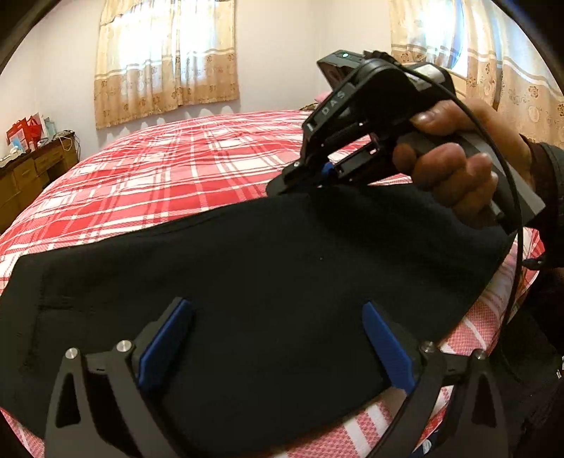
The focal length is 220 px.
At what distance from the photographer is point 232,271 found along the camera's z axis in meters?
0.118

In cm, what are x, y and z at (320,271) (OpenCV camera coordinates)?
(2.6, 1.8, 12.3)

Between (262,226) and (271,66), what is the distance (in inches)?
97.29

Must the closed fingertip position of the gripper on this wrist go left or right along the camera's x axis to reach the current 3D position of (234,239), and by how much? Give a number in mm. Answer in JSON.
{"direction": "left", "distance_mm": 26}

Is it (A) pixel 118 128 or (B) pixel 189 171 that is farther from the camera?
(A) pixel 118 128

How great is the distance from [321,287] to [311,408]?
64 mm

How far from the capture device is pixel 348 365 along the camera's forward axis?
0.267 feet

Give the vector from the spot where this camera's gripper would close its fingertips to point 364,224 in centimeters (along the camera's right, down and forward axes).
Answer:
(7.0, -4.7, 2.8)

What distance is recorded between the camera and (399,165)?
11.2 centimetres

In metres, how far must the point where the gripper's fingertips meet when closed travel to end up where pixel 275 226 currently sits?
0.049

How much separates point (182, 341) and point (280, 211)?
11.2 centimetres

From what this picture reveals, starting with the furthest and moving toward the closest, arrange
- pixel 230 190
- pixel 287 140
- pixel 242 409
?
pixel 287 140 → pixel 230 190 → pixel 242 409

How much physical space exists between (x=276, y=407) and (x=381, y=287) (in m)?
0.088

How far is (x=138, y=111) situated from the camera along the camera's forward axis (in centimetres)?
151.0

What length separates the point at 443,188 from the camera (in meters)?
0.094

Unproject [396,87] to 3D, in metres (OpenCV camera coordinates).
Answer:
(0.070, -0.088, 0.086)

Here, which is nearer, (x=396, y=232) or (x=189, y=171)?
(x=396, y=232)

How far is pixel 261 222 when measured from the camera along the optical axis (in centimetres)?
15.2

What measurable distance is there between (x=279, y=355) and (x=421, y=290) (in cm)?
9.8

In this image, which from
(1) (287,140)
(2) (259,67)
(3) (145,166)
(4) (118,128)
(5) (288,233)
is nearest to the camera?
(5) (288,233)

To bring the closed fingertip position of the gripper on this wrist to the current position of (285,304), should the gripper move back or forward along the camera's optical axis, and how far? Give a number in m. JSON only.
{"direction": "back", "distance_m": 0.025}

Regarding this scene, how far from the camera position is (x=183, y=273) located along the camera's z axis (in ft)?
0.370

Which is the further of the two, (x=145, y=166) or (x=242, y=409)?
(x=145, y=166)

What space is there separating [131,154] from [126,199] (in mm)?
285

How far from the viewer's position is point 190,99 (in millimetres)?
1667

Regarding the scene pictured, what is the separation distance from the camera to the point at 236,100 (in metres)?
1.901

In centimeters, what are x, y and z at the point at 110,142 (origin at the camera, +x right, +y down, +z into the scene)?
(-171.3, -101.3, 158.3)
